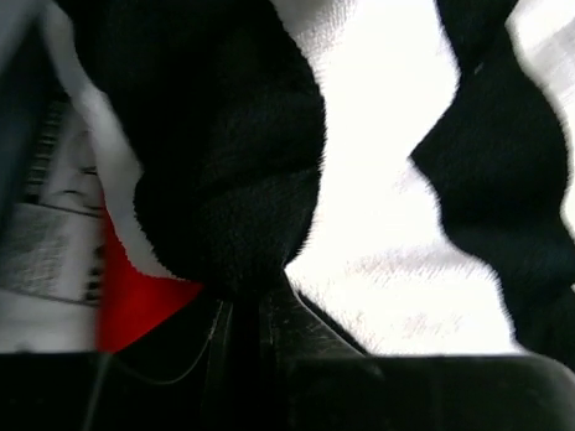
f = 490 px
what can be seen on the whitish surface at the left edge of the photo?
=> it has blurry dark printed markings that look like text.
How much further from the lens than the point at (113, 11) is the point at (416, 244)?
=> 4.1 cm.
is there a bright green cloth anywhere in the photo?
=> no, there's no bright green cloth in view.
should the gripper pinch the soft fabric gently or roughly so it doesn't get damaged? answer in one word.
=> gently
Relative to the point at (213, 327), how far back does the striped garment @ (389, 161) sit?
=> 8.5 cm.
